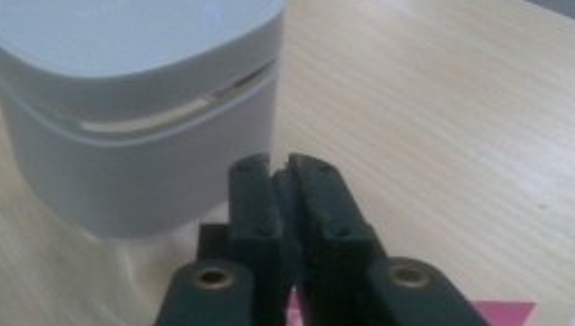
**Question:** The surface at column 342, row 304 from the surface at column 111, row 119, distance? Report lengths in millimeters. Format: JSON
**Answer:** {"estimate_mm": 71}

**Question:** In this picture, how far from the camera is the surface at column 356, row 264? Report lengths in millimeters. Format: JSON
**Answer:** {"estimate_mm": 76}

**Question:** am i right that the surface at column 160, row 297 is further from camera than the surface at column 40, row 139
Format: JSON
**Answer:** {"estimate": true}

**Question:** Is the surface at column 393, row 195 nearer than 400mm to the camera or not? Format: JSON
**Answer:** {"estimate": true}

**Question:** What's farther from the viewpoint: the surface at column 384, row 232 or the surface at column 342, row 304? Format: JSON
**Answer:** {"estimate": "surface at column 384, row 232"}

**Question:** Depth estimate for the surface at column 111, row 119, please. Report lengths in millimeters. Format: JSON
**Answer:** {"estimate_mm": 116}

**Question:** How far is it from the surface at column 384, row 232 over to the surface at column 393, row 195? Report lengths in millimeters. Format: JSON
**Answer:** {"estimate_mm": 27}

